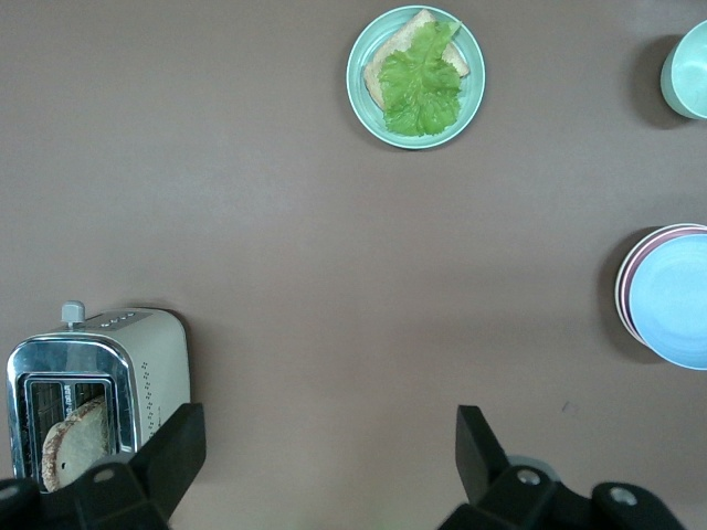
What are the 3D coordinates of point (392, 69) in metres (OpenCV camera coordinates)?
(0.051, -0.288, 0.610)

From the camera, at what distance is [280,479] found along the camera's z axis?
2.297 feet

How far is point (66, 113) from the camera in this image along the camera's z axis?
64.1 centimetres

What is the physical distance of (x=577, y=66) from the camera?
639 mm

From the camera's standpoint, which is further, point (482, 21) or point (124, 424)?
point (482, 21)

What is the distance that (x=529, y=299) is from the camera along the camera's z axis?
0.672m

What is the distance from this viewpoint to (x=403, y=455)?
696 millimetres

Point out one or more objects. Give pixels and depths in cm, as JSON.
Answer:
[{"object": "blue plate", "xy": [677, 300], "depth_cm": 65.9}]

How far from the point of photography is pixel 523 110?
64.5cm

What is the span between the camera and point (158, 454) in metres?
0.117

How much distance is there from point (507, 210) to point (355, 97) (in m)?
0.287

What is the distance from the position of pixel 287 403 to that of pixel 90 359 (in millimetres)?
296

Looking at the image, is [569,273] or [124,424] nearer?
[124,424]

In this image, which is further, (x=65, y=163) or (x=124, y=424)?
(x=65, y=163)

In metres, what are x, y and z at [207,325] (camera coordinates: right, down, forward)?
(-0.236, 0.087, 0.673)

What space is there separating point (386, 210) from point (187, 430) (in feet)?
1.801

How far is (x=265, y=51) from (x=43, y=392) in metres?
0.547

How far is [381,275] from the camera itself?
666mm
